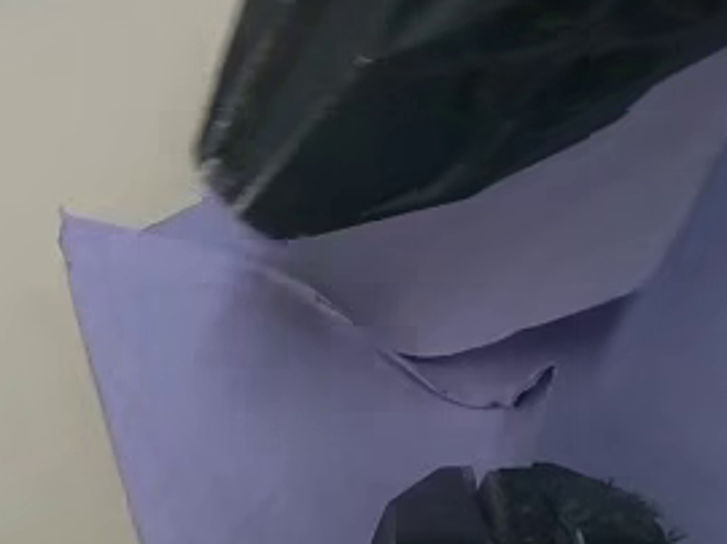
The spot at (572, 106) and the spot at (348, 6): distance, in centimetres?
2.2 cm

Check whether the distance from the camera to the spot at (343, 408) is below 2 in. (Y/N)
N

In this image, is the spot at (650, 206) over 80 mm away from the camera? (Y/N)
Y

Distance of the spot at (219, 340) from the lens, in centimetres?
10.8 cm

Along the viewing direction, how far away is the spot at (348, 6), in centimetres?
7.8 cm

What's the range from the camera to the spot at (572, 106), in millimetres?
89 mm

